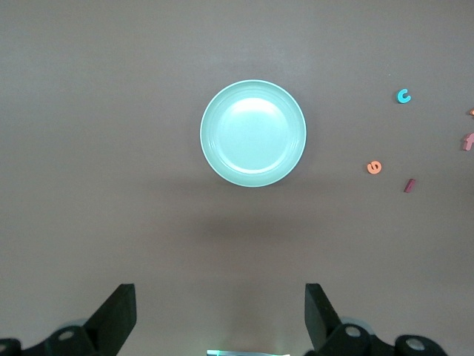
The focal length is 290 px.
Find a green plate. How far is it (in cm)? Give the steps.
Position in the image: (252, 133)
Edges: (253, 79), (253, 187)
Apparent size = 187 - 79 = 108 px
Actual size: about 19.9 cm
Distance = focal length * actual size / apparent size = 290 * 19.9 / 108 = 53.4 cm
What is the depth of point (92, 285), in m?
0.64
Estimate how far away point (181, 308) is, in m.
0.64
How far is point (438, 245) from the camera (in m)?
0.59
